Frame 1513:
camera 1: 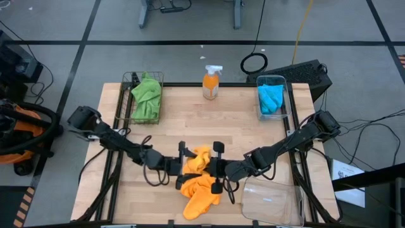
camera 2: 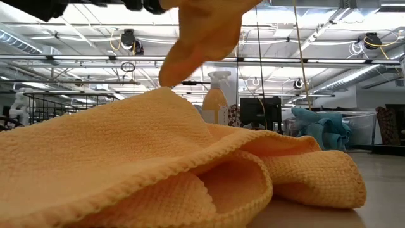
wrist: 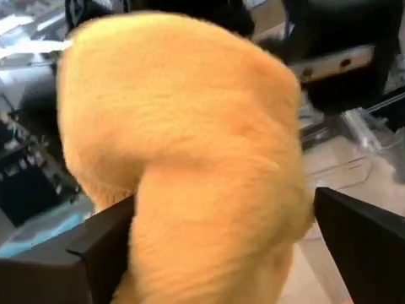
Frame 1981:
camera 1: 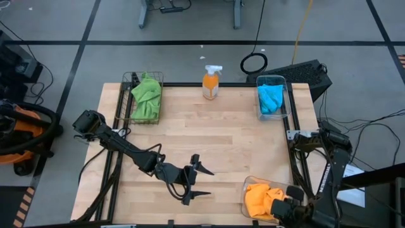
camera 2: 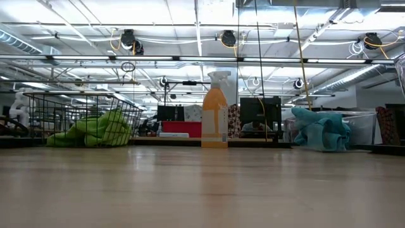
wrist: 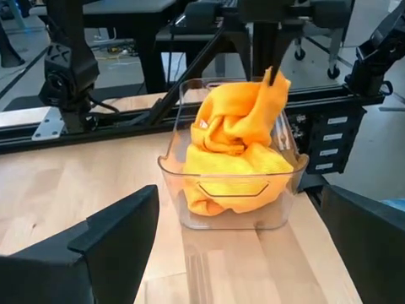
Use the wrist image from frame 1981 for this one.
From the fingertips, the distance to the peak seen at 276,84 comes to 27 cm.
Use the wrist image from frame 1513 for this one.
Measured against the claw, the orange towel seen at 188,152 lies left.
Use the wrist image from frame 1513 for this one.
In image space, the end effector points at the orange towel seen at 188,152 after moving up.
